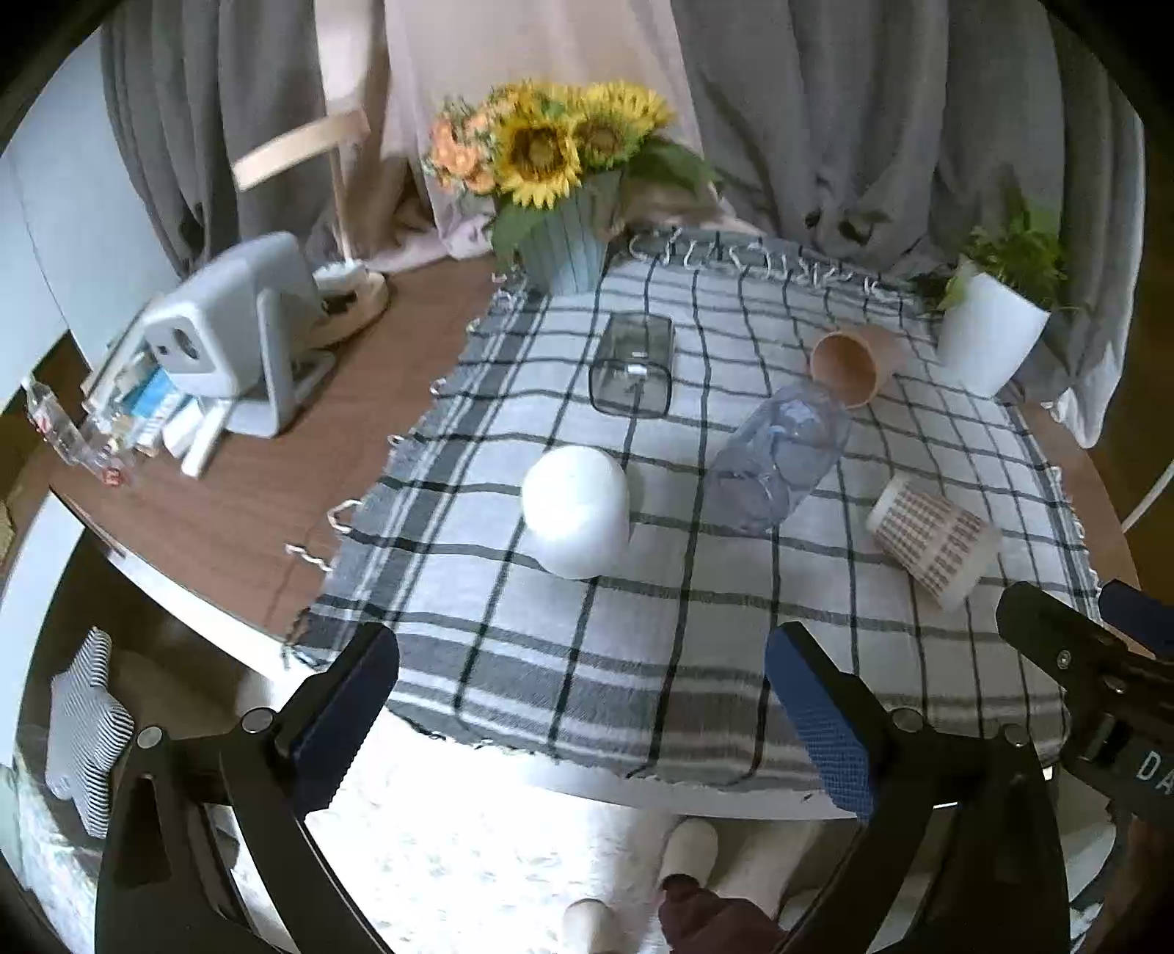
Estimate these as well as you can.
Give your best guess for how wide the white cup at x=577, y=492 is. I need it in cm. It measures about 6.1 cm.
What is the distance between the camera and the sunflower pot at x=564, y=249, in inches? 18.1 in.
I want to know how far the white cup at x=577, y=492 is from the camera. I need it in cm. The depth is 24.9 cm.
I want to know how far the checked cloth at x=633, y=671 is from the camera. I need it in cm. The checked cloth at x=633, y=671 sits about 24.6 cm away.
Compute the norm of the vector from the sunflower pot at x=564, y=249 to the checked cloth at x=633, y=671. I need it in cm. 44.1 cm or so.
